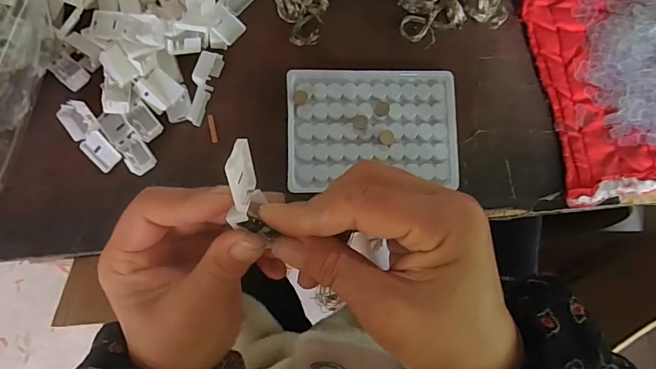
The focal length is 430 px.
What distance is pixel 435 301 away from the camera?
17.4 centimetres

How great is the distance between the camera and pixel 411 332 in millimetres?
175

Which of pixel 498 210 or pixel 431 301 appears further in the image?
pixel 498 210

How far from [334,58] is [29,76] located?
22.2cm

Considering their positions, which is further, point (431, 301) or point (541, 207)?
point (541, 207)

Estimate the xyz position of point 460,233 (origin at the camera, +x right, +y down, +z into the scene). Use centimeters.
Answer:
(5.3, 1.9, 17.0)

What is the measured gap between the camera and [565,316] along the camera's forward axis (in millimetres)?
200

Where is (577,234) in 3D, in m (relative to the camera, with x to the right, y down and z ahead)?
(0.503, 0.101, 0.864)

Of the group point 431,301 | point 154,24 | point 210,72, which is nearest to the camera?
point 431,301

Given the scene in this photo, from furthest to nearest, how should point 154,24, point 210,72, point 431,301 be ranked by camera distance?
point 210,72 > point 154,24 > point 431,301

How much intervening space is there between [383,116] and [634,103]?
0.682ft

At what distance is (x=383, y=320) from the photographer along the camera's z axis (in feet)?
0.581

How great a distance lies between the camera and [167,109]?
1.062 ft

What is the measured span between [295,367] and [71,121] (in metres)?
0.241

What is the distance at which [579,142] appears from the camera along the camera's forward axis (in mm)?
343

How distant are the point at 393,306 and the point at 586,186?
9.65 inches

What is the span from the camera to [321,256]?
0.190 metres

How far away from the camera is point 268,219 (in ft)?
0.617

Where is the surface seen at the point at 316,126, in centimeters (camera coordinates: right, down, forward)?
(-0.9, -4.4, 32.8)

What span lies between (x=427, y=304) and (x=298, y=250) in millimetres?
60

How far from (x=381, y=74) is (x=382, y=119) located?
0.037 meters

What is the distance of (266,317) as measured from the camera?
1.366 ft

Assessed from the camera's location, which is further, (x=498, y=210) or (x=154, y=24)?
(x=498, y=210)
